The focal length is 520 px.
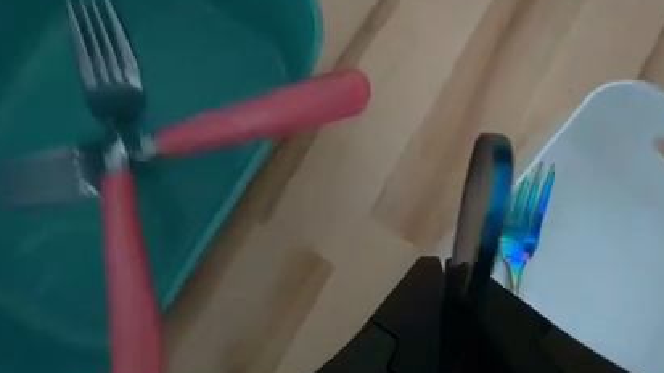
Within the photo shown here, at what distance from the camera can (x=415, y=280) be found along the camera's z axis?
0.09 metres

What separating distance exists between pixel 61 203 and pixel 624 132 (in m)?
0.29

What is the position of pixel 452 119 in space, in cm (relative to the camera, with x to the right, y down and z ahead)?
(6.5, -3.6, 27.5)

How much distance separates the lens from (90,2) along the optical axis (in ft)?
0.90

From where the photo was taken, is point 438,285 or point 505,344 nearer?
point 505,344

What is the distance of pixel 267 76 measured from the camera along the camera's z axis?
0.27 metres

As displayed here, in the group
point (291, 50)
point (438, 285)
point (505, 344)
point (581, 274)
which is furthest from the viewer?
point (581, 274)

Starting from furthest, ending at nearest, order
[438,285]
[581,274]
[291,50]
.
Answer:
[581,274], [291,50], [438,285]

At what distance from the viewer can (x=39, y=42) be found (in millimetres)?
273

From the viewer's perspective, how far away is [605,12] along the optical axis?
27.8 centimetres

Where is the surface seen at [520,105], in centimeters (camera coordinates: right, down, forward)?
(10.3, -4.5, 27.5)

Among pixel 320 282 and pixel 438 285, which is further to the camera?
pixel 320 282

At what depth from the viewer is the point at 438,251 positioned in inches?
10.63

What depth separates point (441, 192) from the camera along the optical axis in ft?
0.89

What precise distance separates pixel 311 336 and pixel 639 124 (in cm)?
21.4

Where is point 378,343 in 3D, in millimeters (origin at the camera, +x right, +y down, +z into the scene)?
(6, 20, 67)

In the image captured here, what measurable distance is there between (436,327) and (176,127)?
188 mm

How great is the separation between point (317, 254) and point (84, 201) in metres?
0.12

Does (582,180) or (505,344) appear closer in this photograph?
(505,344)

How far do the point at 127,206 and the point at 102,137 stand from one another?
0.176 ft

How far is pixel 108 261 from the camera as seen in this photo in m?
0.22

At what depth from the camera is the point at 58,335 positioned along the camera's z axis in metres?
0.26

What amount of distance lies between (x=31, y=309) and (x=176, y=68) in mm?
135
